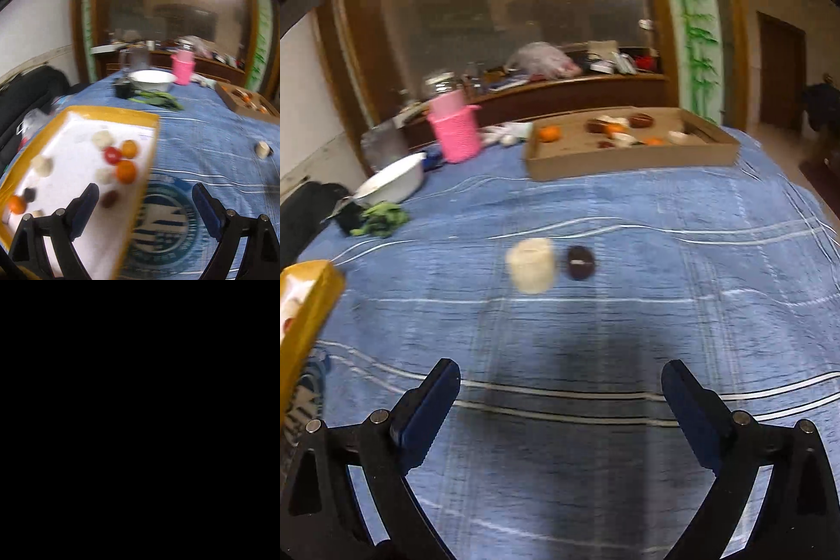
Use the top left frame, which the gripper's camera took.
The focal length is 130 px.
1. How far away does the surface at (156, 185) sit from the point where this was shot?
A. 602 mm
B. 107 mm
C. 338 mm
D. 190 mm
D
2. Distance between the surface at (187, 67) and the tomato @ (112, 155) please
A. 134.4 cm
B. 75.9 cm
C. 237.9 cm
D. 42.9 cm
D
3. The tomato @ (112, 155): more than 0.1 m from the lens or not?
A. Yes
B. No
A
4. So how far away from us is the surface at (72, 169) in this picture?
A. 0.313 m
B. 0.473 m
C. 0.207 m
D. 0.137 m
C
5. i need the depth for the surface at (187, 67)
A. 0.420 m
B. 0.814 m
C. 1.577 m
A
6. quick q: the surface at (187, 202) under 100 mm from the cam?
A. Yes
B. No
B
